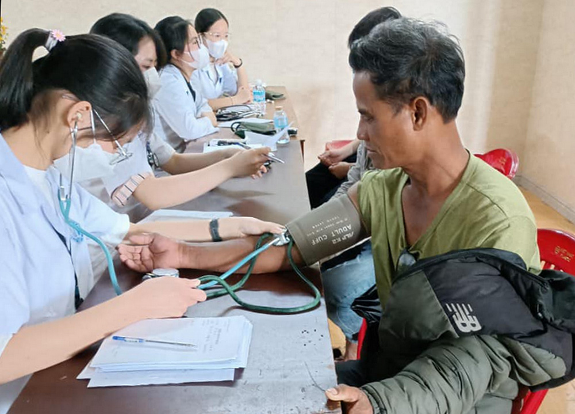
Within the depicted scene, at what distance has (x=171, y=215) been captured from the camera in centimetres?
163

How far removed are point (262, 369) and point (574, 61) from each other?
135 inches

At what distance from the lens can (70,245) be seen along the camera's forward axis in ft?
3.76

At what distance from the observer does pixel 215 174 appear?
184 cm

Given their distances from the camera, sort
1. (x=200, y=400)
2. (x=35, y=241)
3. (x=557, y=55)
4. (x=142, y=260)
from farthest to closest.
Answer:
(x=557, y=55) > (x=142, y=260) > (x=35, y=241) > (x=200, y=400)

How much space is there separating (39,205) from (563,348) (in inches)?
39.4

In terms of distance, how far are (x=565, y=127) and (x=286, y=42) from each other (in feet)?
7.27

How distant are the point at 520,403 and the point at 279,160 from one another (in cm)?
139

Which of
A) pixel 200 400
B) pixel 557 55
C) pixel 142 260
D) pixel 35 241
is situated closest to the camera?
pixel 200 400

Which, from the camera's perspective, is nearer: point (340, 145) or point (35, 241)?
point (35, 241)

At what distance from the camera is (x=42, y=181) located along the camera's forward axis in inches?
43.9

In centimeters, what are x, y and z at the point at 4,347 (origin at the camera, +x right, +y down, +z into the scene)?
(-45, 23, 84)

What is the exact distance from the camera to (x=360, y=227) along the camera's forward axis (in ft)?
4.33

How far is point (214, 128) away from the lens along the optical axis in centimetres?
287

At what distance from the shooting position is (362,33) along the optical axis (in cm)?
215

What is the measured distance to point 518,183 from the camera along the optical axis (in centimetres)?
425

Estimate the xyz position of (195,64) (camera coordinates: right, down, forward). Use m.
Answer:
(-0.50, -0.78, 2.86)

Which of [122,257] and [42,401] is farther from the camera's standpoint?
[122,257]

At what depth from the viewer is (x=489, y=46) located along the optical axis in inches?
164

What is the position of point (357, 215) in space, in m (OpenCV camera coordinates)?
(0.18, 0.02, 1.32)

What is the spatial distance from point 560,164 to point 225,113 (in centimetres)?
234

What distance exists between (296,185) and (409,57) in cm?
89
